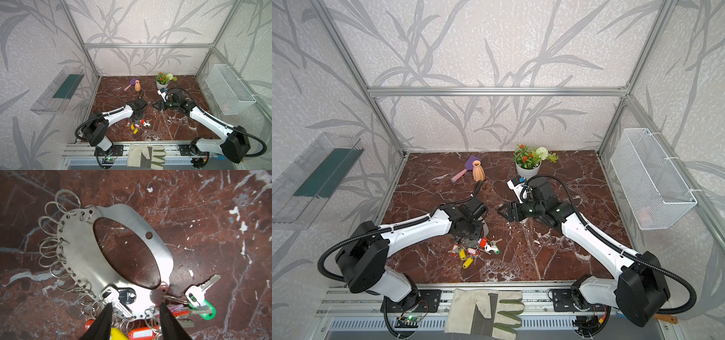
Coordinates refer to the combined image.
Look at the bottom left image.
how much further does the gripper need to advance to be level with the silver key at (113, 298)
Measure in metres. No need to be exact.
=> 0.03 m
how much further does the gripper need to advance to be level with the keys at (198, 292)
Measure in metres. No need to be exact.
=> 0.04 m
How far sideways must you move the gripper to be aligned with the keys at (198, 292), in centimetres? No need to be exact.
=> 9 cm right
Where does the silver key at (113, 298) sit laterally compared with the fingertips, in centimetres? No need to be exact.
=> 3 cm left
